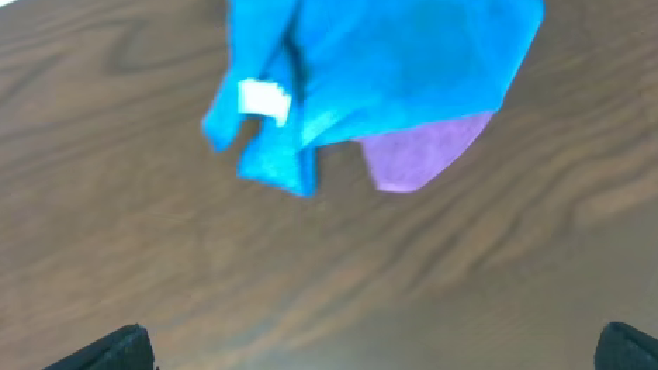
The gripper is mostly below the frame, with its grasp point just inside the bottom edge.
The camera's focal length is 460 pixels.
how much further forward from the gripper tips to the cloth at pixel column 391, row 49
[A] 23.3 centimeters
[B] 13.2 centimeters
A

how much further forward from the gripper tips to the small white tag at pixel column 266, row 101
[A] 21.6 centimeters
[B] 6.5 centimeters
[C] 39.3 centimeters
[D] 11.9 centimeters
A

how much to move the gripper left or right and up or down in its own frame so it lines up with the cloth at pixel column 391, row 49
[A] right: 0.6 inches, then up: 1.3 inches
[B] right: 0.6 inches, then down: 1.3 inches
A

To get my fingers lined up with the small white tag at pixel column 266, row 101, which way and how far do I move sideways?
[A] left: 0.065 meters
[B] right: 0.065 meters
A

